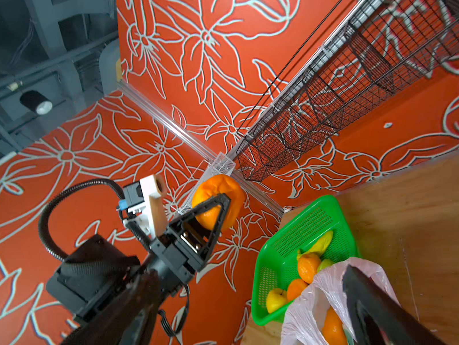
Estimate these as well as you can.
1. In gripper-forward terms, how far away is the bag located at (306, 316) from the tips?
approximately 9.6 centimeters
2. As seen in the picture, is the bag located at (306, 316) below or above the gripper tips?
below
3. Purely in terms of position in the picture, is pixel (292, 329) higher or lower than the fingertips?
lower
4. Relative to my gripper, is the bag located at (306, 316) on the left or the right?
right
